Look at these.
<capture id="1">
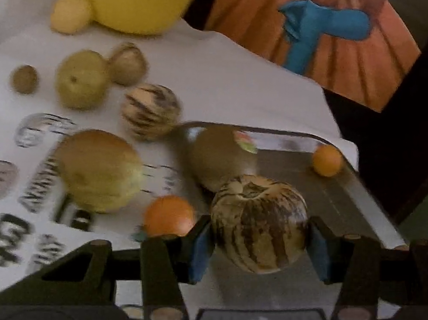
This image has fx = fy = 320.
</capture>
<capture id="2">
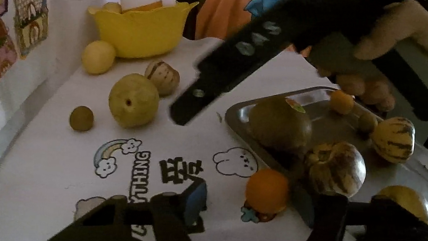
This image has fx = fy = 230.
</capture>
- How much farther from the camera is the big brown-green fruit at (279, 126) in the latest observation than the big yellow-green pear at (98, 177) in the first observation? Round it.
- 3 cm
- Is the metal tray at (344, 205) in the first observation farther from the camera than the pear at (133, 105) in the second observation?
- Yes
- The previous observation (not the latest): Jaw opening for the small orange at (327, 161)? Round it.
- Around 3 cm
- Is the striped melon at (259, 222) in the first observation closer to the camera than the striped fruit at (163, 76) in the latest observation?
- Yes
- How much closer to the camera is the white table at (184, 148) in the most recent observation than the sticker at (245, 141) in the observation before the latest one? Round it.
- 4 cm
